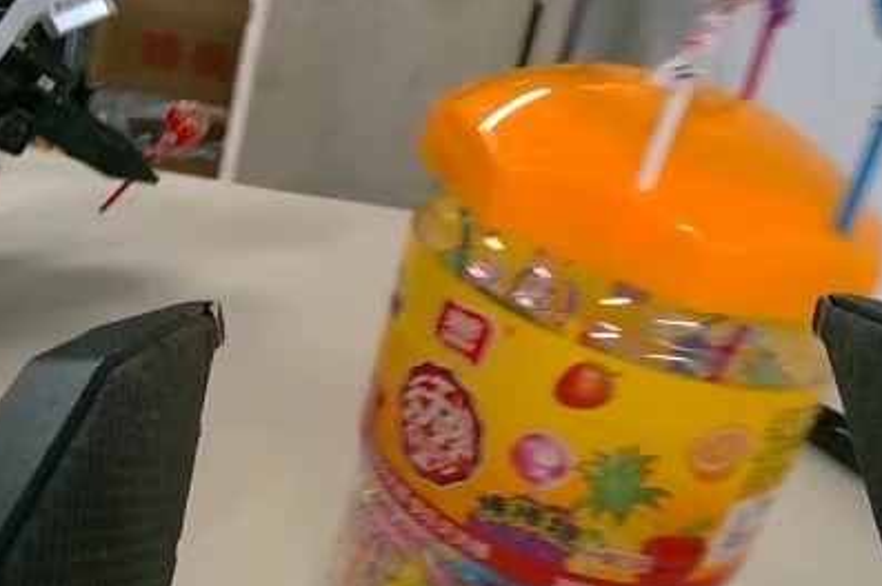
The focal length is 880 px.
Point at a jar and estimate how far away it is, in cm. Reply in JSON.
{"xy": [576, 480], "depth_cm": 23.8}
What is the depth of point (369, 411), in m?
0.286
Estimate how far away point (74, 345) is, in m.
0.082
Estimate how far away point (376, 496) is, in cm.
28.9
